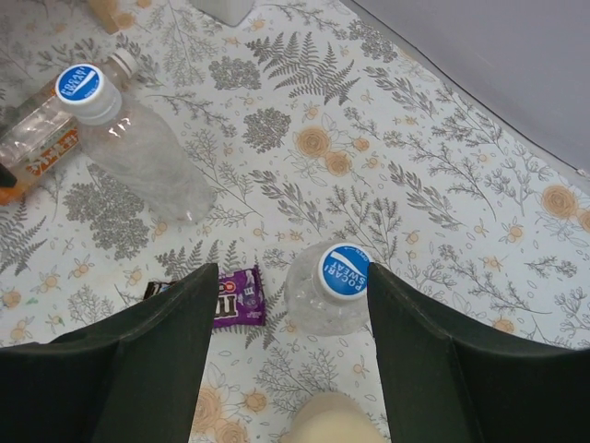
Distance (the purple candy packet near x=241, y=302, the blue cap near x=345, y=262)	21 centimetres
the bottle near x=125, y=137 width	6 centimetres
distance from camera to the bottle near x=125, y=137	25 centimetres
